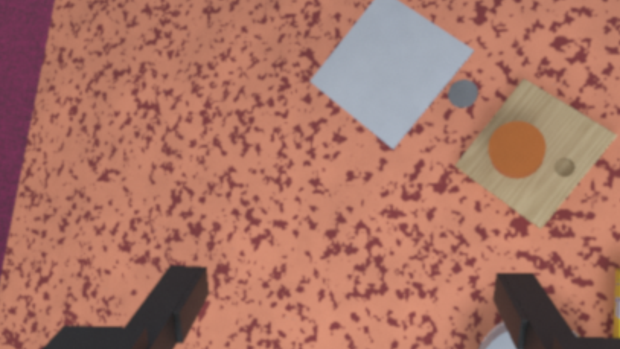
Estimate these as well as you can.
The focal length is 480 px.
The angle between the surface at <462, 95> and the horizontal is 0°.
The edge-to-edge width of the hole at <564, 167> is 1.4 centimetres.
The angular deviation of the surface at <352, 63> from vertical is 90°.
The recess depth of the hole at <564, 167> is 0.6 centimetres.
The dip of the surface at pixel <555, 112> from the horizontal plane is 0°.
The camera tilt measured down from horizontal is 64°.
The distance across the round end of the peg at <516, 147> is 4.0 centimetres.
